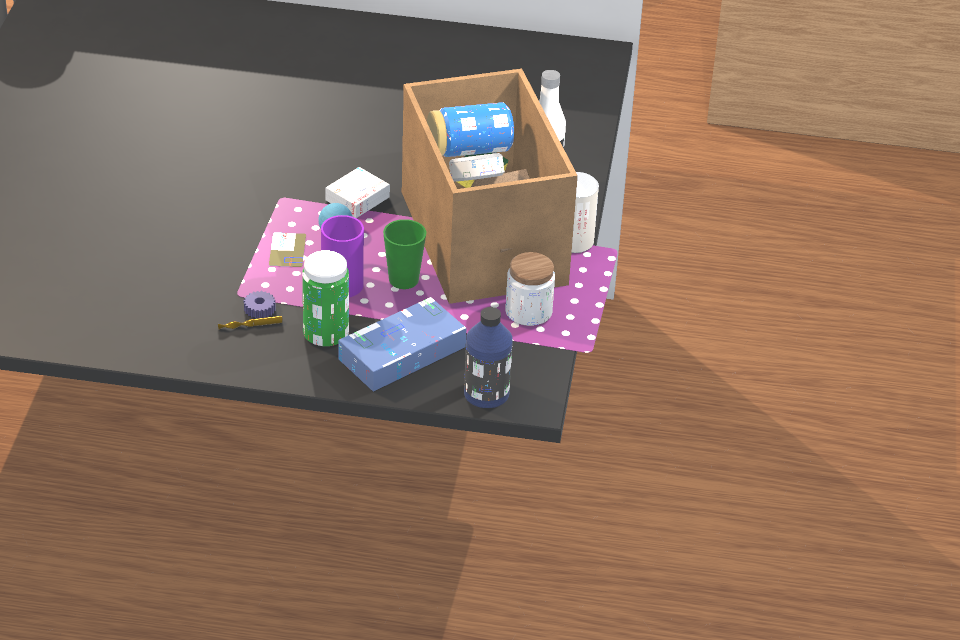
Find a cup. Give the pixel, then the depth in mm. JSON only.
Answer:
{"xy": [404, 252], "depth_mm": 3655}

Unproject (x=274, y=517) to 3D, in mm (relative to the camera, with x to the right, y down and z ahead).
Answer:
(-369, 355, 4179)

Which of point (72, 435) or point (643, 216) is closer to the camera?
point (72, 435)

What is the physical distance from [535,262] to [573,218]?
0.314 feet

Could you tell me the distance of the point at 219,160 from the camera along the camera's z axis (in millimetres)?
3960

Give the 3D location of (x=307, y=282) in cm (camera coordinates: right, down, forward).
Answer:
(-26.2, -5.7, 352.8)

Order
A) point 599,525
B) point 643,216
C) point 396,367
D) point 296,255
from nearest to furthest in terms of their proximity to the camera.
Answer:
1. point 396,367
2. point 296,255
3. point 599,525
4. point 643,216

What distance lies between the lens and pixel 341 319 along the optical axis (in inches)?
140.72

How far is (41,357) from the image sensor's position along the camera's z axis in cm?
356.0

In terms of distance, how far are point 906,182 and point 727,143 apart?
1.303ft

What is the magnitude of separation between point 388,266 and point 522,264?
0.743 ft

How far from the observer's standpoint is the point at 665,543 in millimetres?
4166

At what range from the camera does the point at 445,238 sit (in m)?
3.646

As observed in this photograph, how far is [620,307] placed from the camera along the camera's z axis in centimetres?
466.4

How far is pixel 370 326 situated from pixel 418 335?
76mm

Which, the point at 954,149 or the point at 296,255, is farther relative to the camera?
the point at 954,149

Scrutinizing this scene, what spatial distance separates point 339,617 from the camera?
400.1 cm

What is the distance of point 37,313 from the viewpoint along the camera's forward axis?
3.638 metres
